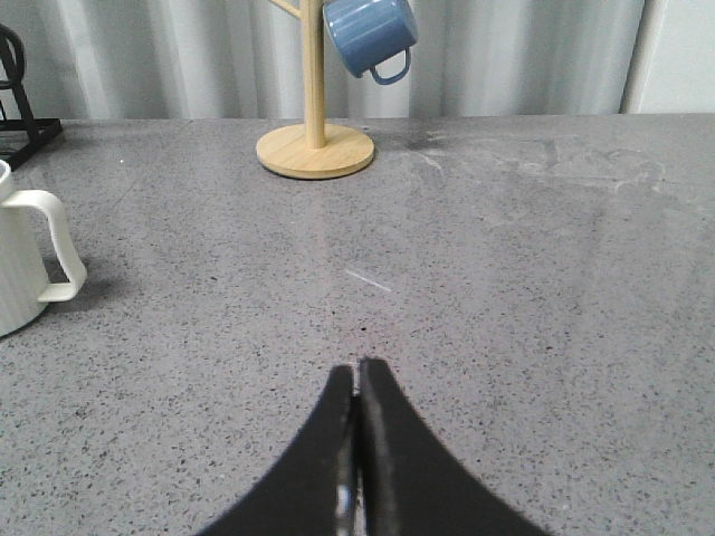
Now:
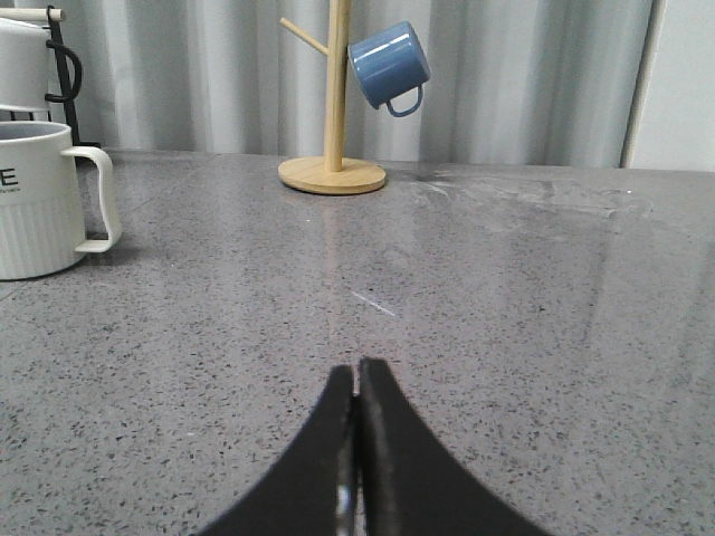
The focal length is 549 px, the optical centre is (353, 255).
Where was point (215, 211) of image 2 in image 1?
[190, 215]
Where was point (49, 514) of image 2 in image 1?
out of view
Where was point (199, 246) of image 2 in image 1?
[174, 272]
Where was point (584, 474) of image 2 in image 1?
out of view
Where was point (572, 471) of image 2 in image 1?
out of view
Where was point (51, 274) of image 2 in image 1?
[15, 331]
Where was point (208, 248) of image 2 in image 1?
[184, 275]
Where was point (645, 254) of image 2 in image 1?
[657, 250]
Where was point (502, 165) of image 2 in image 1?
[500, 118]
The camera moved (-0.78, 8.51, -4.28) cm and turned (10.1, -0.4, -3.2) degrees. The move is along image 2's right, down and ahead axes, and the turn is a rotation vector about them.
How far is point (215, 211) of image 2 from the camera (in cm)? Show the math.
Same point in image 1: (190, 215)
Lens distortion: small
Without the rotation = (190, 215) rotated by (-10.1, 0.4, 3.2) degrees = (194, 303)
Disparity in y = 303 − 211 = 92 px
Pixels from centre = 303 − 255 = 48 px
Depth = (focal length × move down − pixels from centre × move ahead) / disparity = (549 × 8.51 − 48 × (-4.28)) / 92 = (4671.99 − (-205.44)) / 92 = 4877.43 / 92 = 53.0 cm
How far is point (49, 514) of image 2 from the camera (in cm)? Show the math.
Same point in image 1: out of view, so can't triangulate
Depth ≈ 20.3 cm
